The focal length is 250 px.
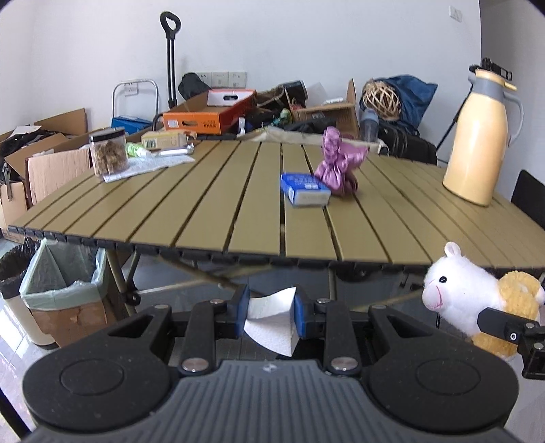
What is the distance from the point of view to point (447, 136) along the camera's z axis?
1134 mm

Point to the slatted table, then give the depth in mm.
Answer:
[211, 211], 333 mm

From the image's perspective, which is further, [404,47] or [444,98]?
[444,98]

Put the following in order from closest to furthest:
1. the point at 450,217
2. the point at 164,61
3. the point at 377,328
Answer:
the point at 377,328 → the point at 450,217 → the point at 164,61

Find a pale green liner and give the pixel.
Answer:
(65,286)

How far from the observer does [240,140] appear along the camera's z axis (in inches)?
29.64

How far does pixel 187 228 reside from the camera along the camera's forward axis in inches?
11.54

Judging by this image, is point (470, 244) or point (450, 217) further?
point (450, 217)

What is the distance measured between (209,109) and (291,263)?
3.082ft

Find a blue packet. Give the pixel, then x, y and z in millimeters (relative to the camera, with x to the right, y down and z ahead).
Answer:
[305, 194], at (47, -45, 348)

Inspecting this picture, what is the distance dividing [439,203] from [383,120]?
2.561 feet

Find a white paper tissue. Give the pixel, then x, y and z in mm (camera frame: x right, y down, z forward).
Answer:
(273, 320), at (1, 50, 130)

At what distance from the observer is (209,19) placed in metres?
0.928

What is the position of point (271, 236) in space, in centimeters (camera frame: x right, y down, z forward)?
(0.1, 1.0, 28.9)

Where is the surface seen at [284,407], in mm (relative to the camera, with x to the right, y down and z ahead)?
(3, 38, 45)

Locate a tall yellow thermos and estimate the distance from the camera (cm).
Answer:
[480,140], 39.0 cm

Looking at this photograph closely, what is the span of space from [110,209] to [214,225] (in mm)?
178

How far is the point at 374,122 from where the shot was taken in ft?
2.725

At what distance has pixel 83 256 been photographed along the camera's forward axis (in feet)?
1.803

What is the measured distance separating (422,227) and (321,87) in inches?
36.15

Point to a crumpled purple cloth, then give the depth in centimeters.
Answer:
(339, 164), 36.3 centimeters

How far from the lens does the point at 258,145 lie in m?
0.688

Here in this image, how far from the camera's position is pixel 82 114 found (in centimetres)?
110.2
